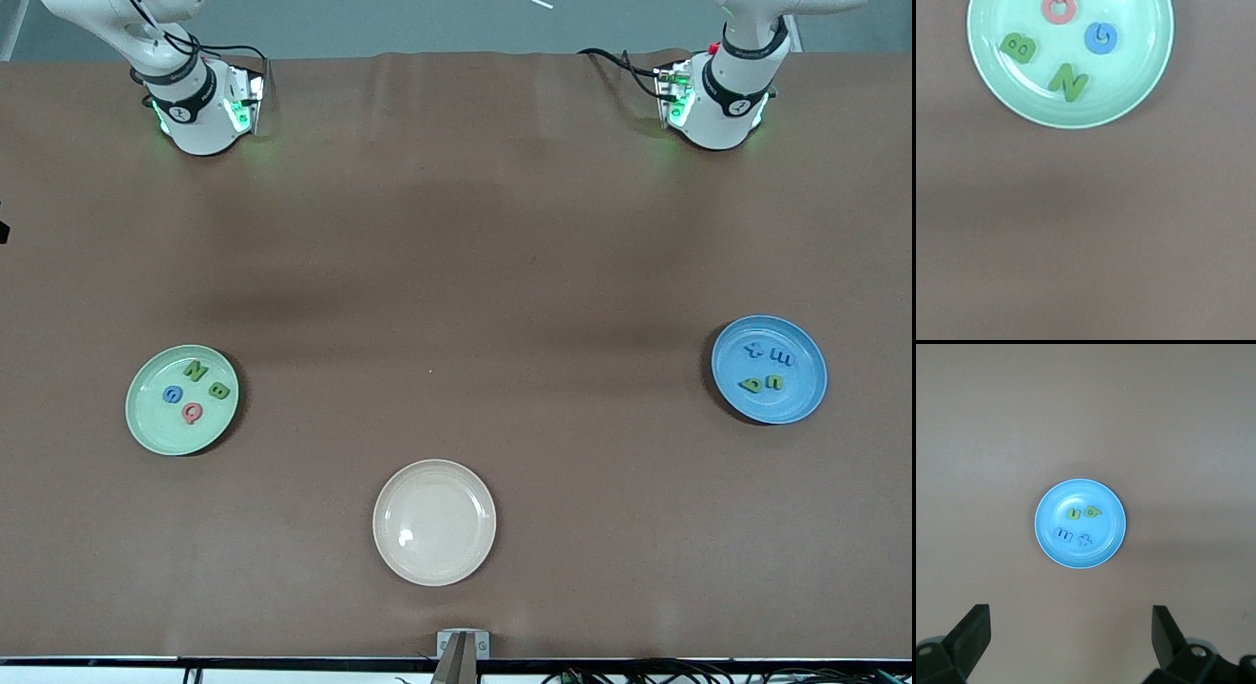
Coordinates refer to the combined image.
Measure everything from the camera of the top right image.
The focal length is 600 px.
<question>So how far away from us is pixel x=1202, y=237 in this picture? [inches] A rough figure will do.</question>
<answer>25 inches</answer>
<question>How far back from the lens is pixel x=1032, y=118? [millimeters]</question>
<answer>594 millimeters</answer>
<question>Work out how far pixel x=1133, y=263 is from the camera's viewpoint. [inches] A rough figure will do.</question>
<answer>26 inches</answer>
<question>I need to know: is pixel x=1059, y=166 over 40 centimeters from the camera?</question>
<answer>yes</answer>
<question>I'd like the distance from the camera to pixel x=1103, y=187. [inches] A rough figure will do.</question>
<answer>25 inches</answer>
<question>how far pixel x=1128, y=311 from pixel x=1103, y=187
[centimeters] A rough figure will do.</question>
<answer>14 centimeters</answer>
